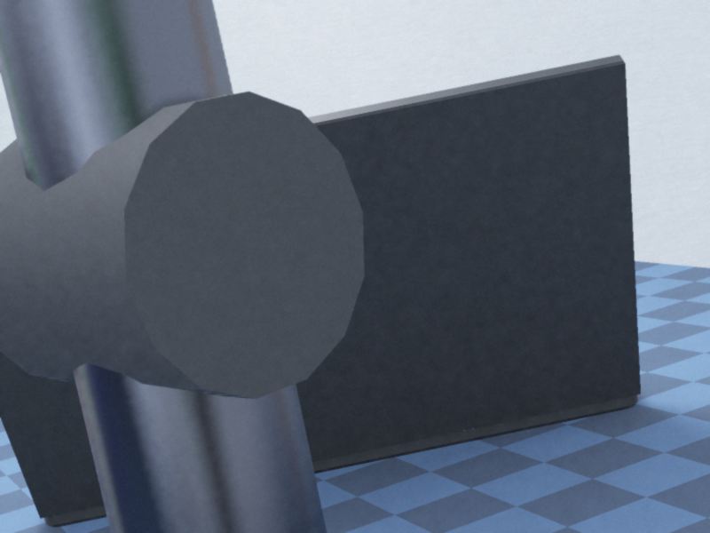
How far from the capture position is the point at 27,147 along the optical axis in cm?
36.5

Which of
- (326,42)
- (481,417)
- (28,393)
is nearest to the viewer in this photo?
(28,393)

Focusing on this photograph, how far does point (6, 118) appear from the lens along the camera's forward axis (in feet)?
10.129

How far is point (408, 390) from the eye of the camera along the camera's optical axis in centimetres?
70.7

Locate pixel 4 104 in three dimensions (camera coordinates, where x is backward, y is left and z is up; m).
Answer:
(-3.082, 0.747, 0.346)

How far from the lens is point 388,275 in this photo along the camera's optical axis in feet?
2.184

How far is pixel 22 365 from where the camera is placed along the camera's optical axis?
0.398 m

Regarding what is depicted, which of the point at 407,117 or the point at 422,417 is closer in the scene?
the point at 407,117

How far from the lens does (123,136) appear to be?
0.350 metres

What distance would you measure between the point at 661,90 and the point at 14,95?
9.273ft

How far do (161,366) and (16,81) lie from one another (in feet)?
0.264

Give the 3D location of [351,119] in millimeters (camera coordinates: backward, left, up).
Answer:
(-616, 2, 63)

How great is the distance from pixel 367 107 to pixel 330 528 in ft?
0.613

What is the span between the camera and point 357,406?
708mm

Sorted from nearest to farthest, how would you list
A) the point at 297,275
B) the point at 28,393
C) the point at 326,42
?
the point at 297,275 → the point at 28,393 → the point at 326,42

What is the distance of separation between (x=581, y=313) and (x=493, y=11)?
2.425 meters

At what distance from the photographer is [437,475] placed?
0.686 metres

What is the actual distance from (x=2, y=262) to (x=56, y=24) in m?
0.065

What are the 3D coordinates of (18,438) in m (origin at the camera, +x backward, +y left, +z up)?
(-0.691, 0.161, -0.082)

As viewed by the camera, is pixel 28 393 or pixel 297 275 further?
pixel 28 393

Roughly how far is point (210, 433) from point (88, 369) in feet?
0.117

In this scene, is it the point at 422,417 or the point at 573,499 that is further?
the point at 422,417

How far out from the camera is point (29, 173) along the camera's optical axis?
1.209ft
